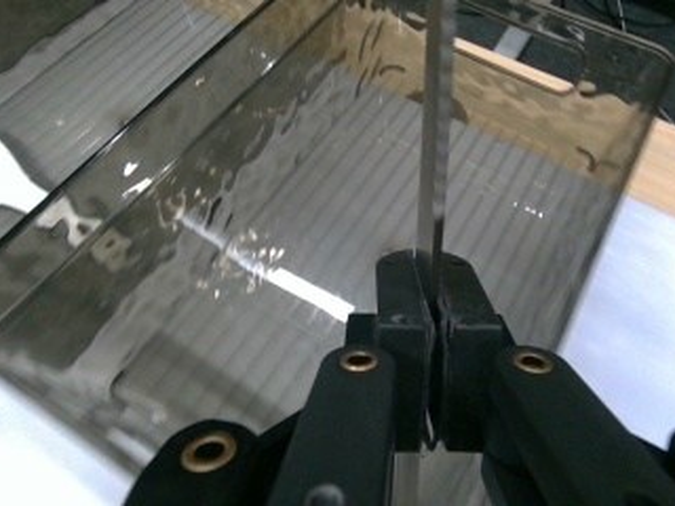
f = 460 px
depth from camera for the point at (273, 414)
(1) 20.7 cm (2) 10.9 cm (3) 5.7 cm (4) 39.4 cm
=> 1
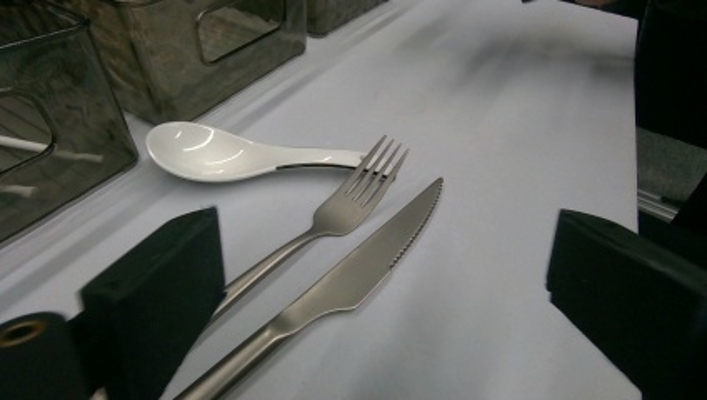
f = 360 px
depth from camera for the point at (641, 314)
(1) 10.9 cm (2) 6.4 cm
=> 2
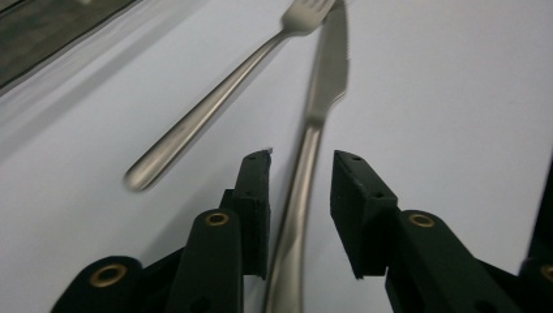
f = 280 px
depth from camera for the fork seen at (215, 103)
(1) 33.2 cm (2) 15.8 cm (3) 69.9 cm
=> 2
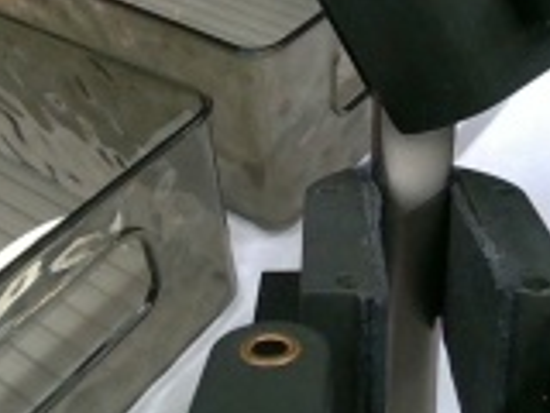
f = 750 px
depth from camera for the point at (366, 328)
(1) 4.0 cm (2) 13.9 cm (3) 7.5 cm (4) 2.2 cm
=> 3
